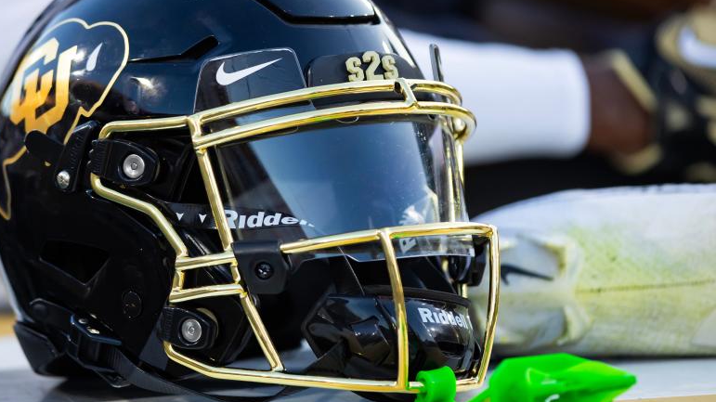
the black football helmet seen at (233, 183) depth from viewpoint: 894 millimeters
